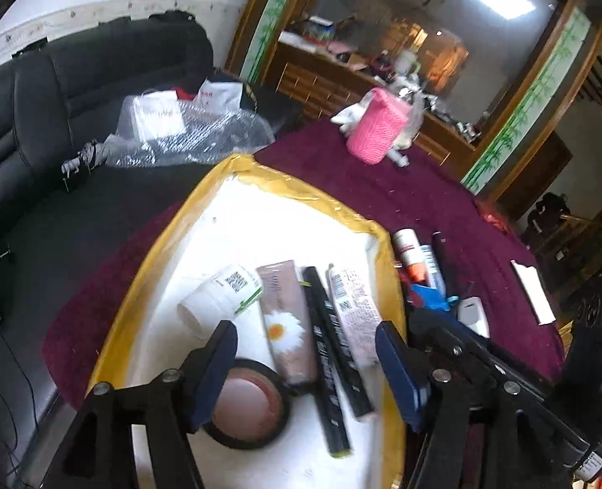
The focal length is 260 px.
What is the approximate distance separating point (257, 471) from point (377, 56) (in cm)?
149.6

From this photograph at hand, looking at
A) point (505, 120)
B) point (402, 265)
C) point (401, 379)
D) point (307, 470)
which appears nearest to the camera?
point (401, 379)

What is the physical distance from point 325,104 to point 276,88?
0.299 m

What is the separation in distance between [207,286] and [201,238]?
6.0 cm

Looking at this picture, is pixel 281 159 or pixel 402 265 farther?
pixel 281 159

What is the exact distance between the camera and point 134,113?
65.4cm

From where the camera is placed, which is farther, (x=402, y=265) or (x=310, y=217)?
(x=402, y=265)

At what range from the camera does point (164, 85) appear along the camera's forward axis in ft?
2.694

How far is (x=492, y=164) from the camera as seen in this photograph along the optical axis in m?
1.132

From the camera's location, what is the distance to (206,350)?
0.087 meters

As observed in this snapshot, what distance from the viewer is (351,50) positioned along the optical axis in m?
1.104

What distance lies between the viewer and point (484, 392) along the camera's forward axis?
6.2 cm

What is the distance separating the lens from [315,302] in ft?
0.666

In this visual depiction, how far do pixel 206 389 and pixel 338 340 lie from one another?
0.130 m

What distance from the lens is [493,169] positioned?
3.763 feet

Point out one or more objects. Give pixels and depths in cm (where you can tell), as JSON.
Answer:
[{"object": "white bottle", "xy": [218, 297], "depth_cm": 15.7}, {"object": "black sofa", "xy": [57, 98]}, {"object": "rose hand-cream tube", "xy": [355, 308], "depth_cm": 21.9}, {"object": "tape roll", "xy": [245, 408], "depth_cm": 13.1}, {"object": "beige daisy tube", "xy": [284, 324], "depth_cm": 17.6}]

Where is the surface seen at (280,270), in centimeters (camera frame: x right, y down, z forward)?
(-1.7, 2.2, 21.4)

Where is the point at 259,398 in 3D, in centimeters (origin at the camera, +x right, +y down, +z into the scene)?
(-2.6, 9.5, 13.8)
